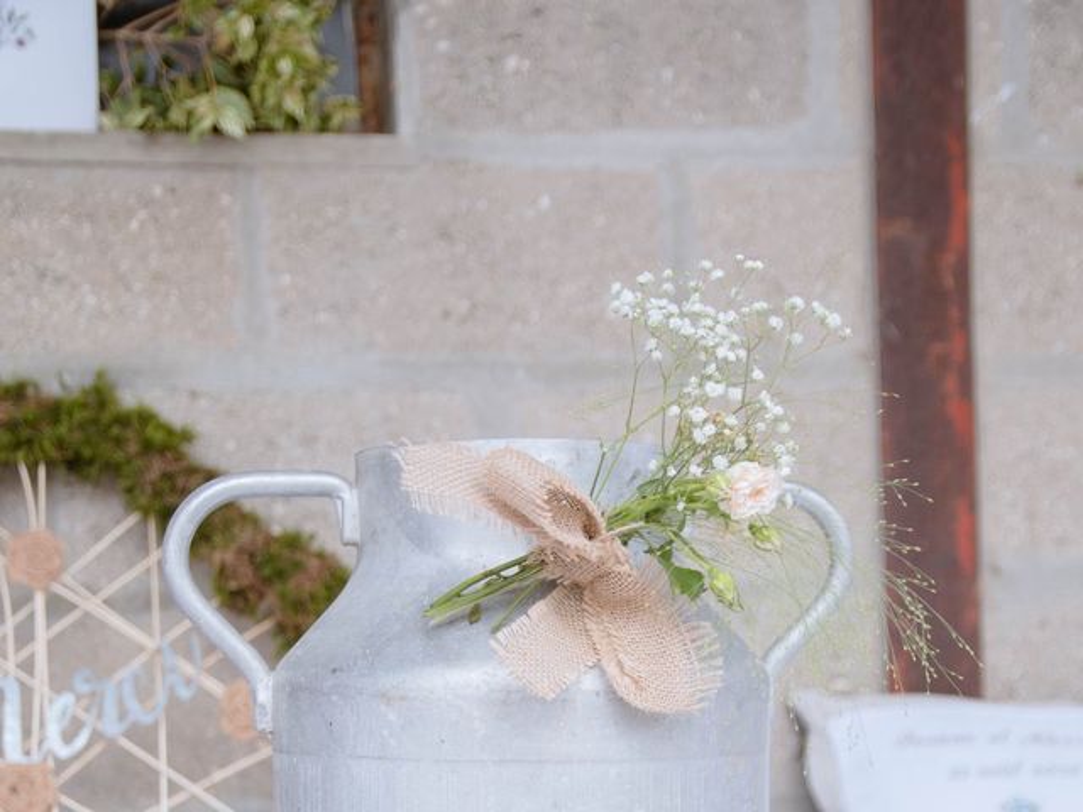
Tell me the distance between the camera and the spot at 19,669. (in metres) Round it.
The depth is 2.4 m.

Give the depth of the concrete block located at 456,259 relative to the camera. (in metres) Round it.
Roughly 2.6 m.

How far is the metal can handle located at 183,548 from where the picture was taken, in metres? Round it.
Its depth is about 1.9 m.

